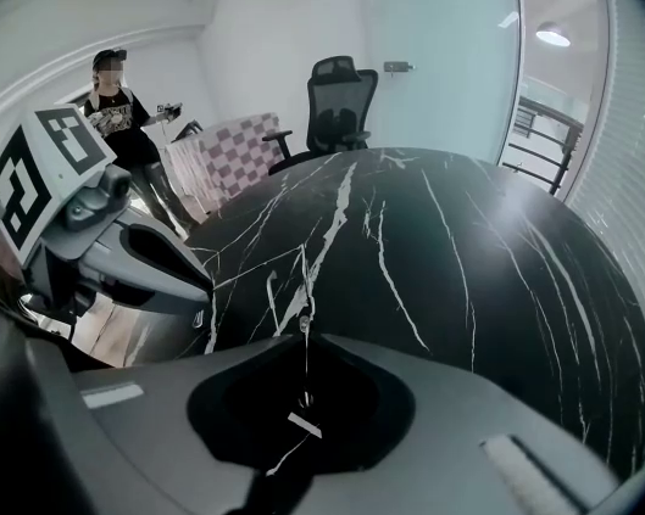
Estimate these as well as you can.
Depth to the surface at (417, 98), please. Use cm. 96.7 cm.
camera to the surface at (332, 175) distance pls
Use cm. 33.9 cm.
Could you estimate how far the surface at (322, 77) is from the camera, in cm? 92.5 cm.
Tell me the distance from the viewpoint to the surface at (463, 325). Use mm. 138 mm.
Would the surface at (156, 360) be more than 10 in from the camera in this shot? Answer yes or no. No.
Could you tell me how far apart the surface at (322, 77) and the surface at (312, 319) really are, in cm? 149.8 cm.
